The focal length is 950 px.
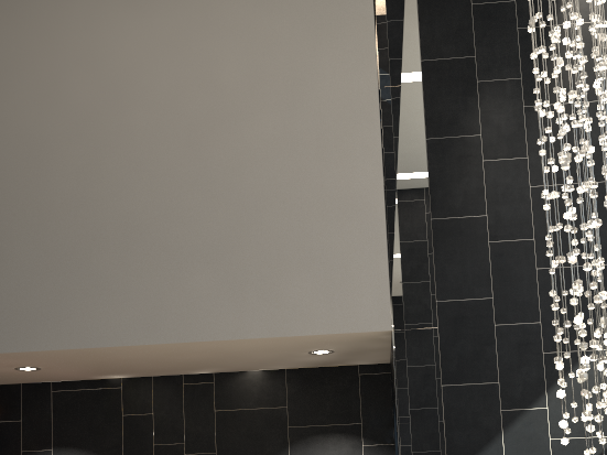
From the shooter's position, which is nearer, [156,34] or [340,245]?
[340,245]

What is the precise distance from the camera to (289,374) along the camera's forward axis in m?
7.46

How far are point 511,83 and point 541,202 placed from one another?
2.79 feet

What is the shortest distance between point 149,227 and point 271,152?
0.97 m

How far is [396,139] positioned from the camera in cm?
659

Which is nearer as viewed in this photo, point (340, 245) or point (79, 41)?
point (340, 245)

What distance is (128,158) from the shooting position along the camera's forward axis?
22.0 ft

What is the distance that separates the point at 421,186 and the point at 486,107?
0.70 metres

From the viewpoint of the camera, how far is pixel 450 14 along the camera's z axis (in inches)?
269

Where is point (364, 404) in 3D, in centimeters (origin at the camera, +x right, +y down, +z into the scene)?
(48, 138, 734)

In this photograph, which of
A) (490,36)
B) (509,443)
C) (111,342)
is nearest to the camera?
(509,443)

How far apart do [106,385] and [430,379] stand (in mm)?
2842

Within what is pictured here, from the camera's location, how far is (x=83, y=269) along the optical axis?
6496 millimetres

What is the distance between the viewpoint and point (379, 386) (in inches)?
290

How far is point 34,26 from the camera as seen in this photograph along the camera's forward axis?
7063mm

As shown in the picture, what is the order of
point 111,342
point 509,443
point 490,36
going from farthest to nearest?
point 490,36
point 111,342
point 509,443

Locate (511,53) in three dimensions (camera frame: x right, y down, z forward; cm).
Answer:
(141, -115, 670)

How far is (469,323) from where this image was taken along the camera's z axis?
6.17 meters

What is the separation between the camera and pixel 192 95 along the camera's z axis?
6806 millimetres

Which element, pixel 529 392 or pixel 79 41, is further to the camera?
pixel 79 41

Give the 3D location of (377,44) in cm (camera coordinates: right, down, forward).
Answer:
(51, -122, 680)

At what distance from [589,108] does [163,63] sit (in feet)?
9.58

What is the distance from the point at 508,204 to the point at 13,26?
3.69 meters
